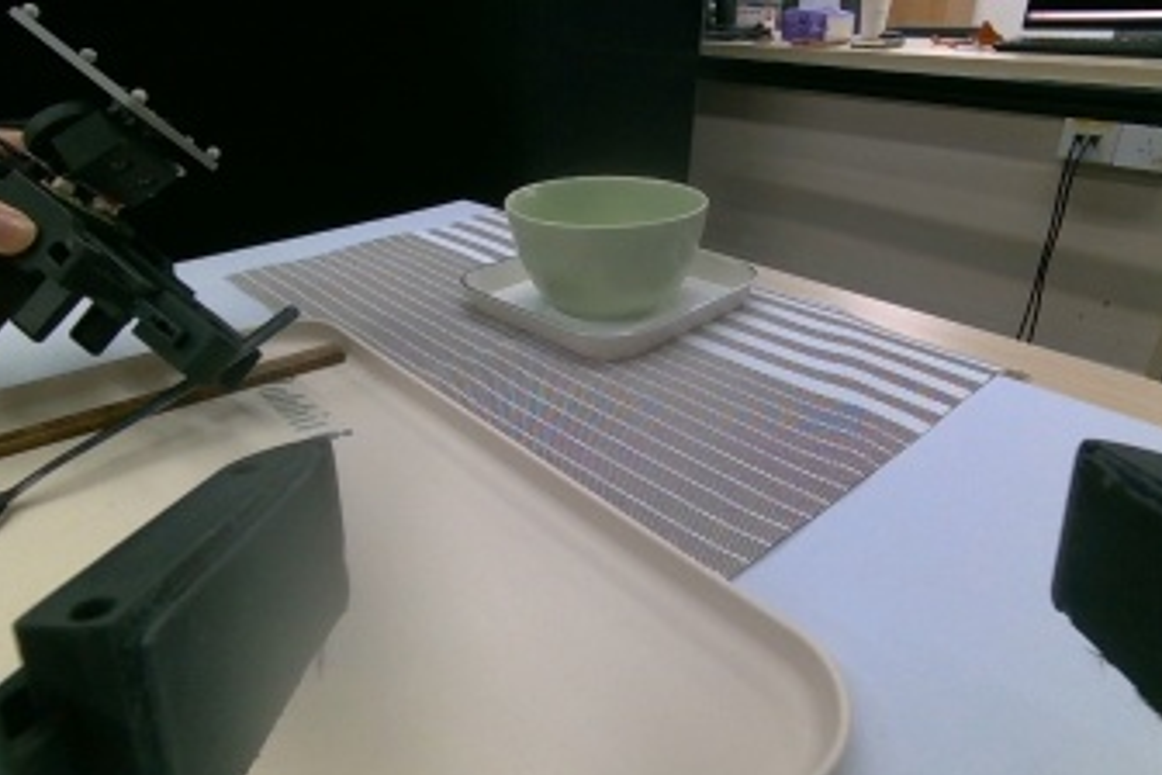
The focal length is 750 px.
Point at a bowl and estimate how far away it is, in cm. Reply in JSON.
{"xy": [603, 230], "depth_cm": 39.3}
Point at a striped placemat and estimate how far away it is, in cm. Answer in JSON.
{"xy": [721, 434], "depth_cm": 34.3}
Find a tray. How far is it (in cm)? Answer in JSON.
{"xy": [558, 683], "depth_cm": 21.8}
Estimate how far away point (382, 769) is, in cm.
19.5
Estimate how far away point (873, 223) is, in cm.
158.0
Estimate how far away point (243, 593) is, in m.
0.066
